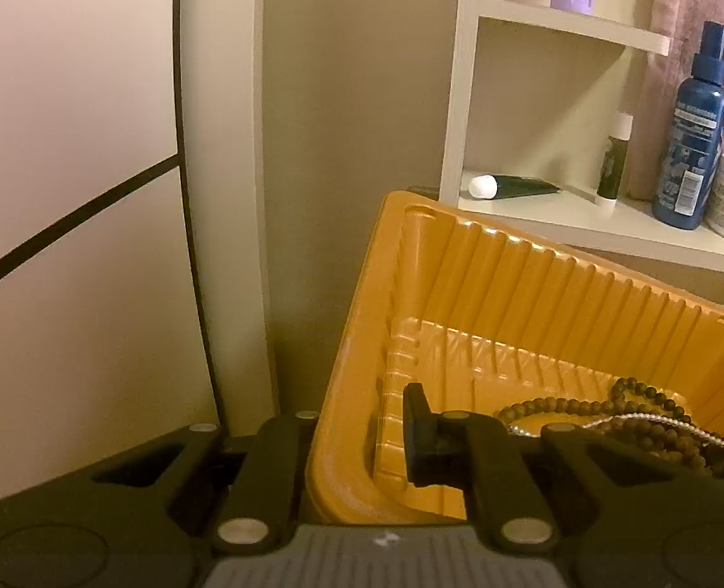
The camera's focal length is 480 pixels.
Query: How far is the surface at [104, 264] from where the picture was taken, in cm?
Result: Approximately 29 cm.
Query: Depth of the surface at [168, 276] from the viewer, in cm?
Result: Approximately 38 cm.
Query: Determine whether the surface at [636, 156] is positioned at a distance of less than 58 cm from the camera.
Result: Yes.
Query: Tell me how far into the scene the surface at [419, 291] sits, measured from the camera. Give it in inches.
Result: Approximately 11 in.
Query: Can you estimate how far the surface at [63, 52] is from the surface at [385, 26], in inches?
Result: Approximately 9 in.
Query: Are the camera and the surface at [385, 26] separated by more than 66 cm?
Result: No.
